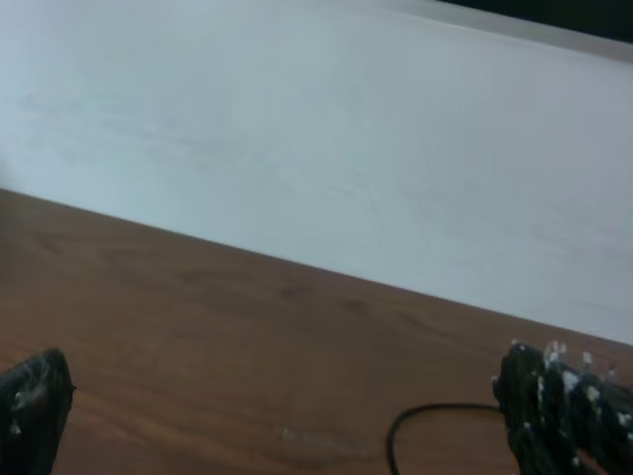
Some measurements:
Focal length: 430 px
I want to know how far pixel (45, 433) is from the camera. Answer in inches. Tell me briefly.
From the lens, pixel (45, 433) is about 3.1in away.

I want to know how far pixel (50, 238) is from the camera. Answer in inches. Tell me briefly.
The range from the camera to pixel (50, 238) is 21.4in.

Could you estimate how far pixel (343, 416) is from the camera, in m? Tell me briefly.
From the lens, pixel (343, 416) is about 0.409m away.

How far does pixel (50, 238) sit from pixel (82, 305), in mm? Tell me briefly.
The distance from pixel (82, 305) to pixel (50, 238) is 158mm.

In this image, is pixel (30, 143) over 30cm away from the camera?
yes

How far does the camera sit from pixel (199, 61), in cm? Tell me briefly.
Pixel (199, 61) is at a depth of 53.5cm.

